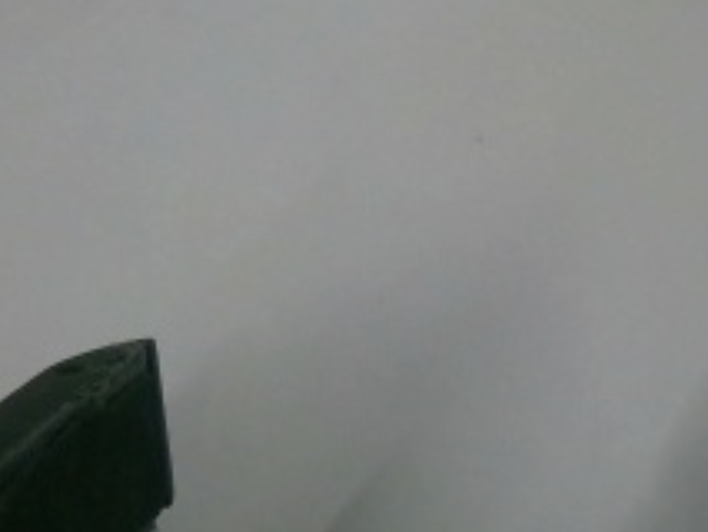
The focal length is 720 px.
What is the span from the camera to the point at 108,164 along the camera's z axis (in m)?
0.185

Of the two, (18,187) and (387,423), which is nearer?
(387,423)

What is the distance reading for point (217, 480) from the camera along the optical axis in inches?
5.30

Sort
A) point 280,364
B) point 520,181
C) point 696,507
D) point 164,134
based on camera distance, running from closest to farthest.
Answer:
1. point 696,507
2. point 280,364
3. point 520,181
4. point 164,134

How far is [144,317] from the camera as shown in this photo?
15.8cm

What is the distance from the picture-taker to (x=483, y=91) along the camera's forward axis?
18.8cm

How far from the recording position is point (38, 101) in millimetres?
202

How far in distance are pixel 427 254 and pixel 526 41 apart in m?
0.077

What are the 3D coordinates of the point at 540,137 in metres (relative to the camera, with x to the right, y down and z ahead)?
(0.046, -0.032, 0.176)

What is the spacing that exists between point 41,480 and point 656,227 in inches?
5.27

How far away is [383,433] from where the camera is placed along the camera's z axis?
0.136 meters

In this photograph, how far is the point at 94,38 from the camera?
0.706ft

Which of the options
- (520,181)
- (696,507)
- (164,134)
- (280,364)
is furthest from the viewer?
(164,134)

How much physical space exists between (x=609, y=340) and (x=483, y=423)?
0.105ft

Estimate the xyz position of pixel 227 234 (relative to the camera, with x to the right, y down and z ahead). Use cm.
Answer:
(-2.8, -0.7, 16.9)

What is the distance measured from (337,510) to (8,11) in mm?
178

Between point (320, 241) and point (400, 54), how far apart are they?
0.064 m

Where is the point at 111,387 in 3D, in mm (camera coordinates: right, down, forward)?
(-26, 13, 81)

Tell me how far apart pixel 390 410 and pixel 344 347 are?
0.057ft

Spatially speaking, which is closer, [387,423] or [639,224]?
[387,423]

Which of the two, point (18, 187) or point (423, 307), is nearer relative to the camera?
point (423, 307)

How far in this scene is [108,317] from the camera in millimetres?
159

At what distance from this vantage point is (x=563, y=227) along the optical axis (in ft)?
0.524
